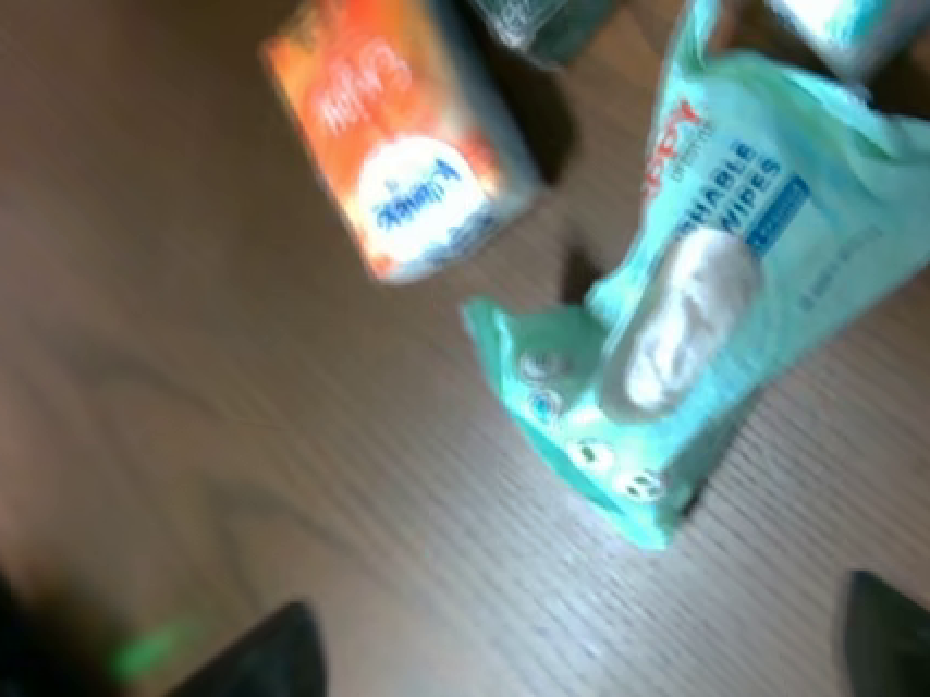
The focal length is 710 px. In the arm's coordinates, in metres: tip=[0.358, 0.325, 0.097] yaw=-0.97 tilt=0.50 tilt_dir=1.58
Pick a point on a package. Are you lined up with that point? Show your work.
Package: pixel (809, 194)
Spot straight below the gripper: (725, 463)
Gap right in the picture: about 0.022 m
Gap up in the picture: about 0.065 m
Picture right, in the arm's axes = (cos(yaw), sin(yaw)) = (cos(-0.97), sin(-0.97)) = (0.565, -0.825)
Picture up, in the arm's axes = (-sin(yaw), cos(yaw)) = (0.825, 0.565)
Move = gap right * picture right + gap up * picture up = 0.022 * (0.565, -0.825) + 0.065 * (0.825, 0.565) = (0.066, 0.019) m
Goal = tip + move = (0.358, 0.325) + (0.066, 0.019) = (0.424, 0.344) m
Distance to move = sqrt(0.066^2 + 0.019^2) = 0.069 m
Lined up (within 0.02 m)? 0.069 >= 0.02, so no
